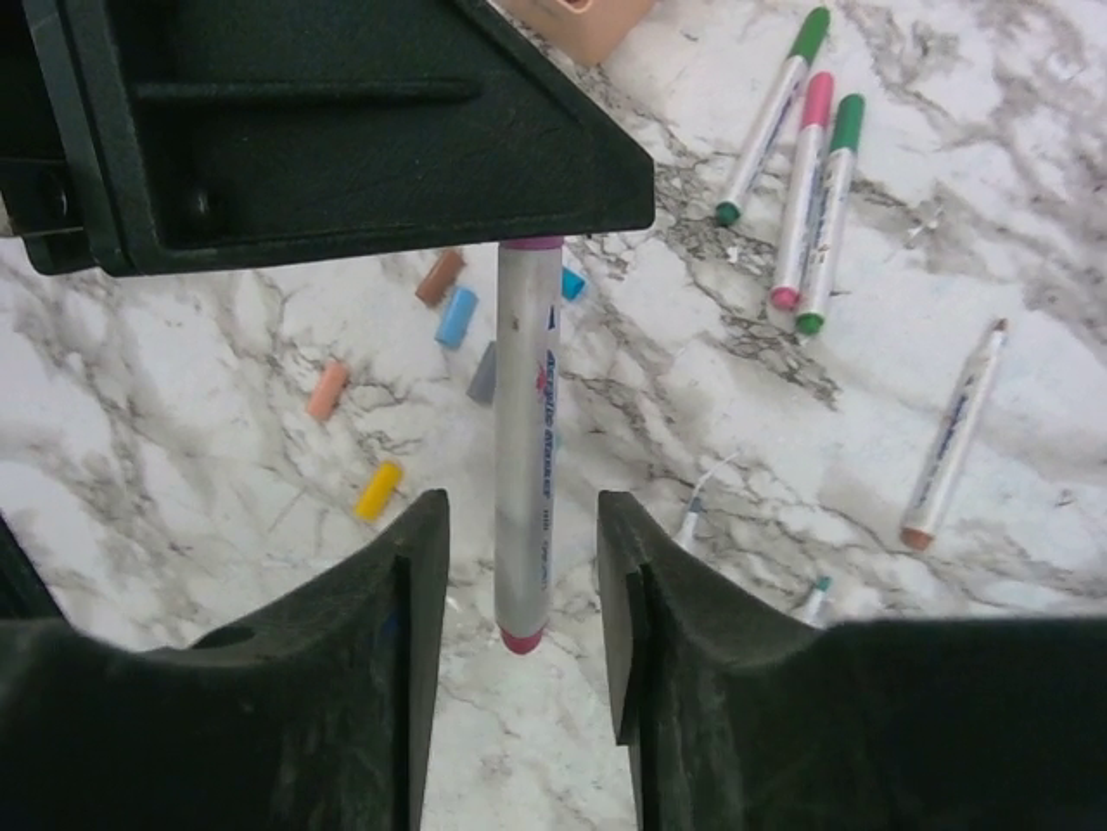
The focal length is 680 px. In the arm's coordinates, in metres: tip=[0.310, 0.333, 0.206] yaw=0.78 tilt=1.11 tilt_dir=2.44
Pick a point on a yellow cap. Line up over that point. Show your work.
Yellow cap: at (374, 497)
Going straight down, the gripper lands at: (525, 502)
Gap right in the image ≈ -0.119 m
Gap up in the image ≈ 0.023 m
Image right, in the arm's axes = (cos(yaw), sin(yaw)) = (cos(0.78), sin(0.78)) = (0.711, 0.703)
Image up, in the arm's axes = (-sin(yaw), cos(yaw)) = (-0.703, 0.711)
Move = gap right × image right + gap up × image up = -0.119 × (0.711, 0.703) + 0.023 × (-0.703, 0.711) = (-0.101, -0.067) m
Goal = tip + move = (0.310, 0.333) + (-0.101, -0.067) = (0.209, 0.266) m
Length of the move = √((-0.101)² + (-0.067)²) = 0.121 m
Lined up before moving (within 0.02 m)? 0.121 ≥ 0.02, so no
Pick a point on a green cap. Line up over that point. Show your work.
Green cap: at (851, 108)
Going straight down, the gripper lands at: (525, 502)
Gap right in the image ≈ 0.129 m
Gap up in the image ≈ 0.207 m
Image right, in the arm's axes = (cos(yaw), sin(yaw)) = (cos(0.78), sin(0.78)) = (0.711, 0.703)
Image up, in the arm's axes = (-sin(yaw), cos(yaw)) = (-0.703, 0.711)
Move = gap right × image right + gap up × image up = 0.129 × (0.711, 0.703) + 0.207 × (-0.703, 0.711) = (-0.054, 0.238) m
Goal = tip + move = (0.310, 0.333) + (-0.054, 0.238) = (0.256, 0.571) m
Length of the move = √((-0.054)² + 0.238²) = 0.244 m
Lined up before moving (within 0.02 m)? 0.244 ≥ 0.02, so no
